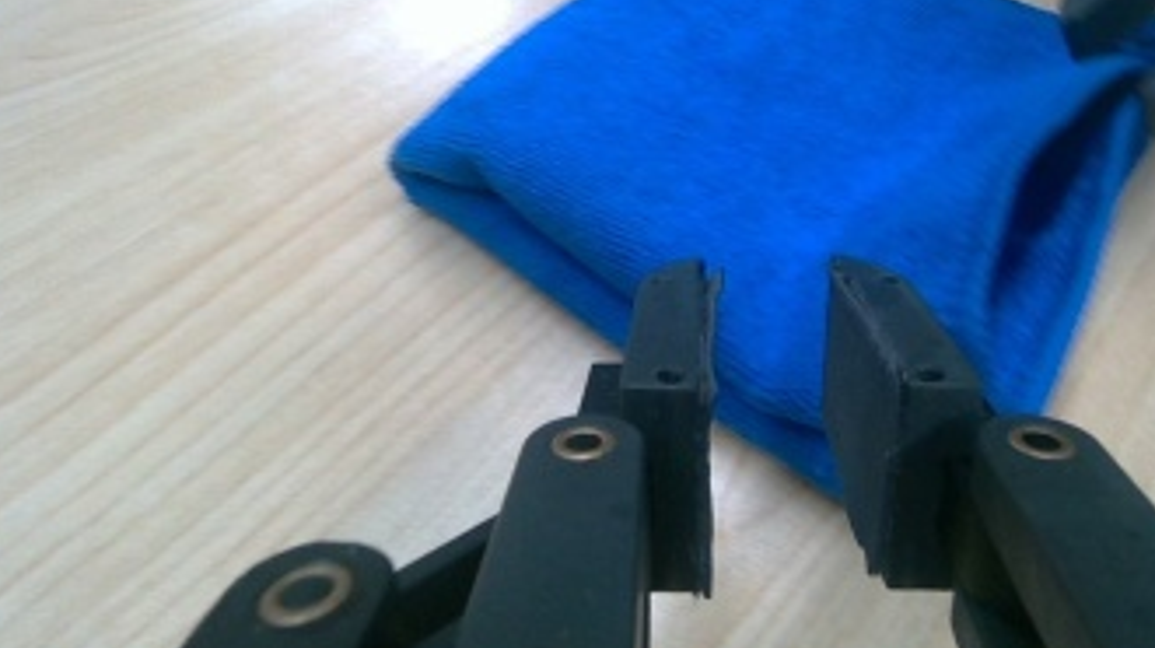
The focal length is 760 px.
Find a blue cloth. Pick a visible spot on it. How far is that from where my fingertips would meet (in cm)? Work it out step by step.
Where the fingertips would meet: pixel (755, 330), depth ≈ 11.4 cm
Blue cloth: pixel (789, 103), depth ≈ 18.7 cm
Forward = object depth - fingertip depth = 18.7 - 11.4 = 7.3 cm
Right of the fingertips ≈ 1.5 cm
Down from the fingertips ≈ -5.1 cm
Distance = √(forward² + right² + down²) = √(7.3² + 1.5² + (-5.1)²) = 9.0 cm
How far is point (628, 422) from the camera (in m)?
0.07
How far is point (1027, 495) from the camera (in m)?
0.06
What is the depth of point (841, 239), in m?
0.16
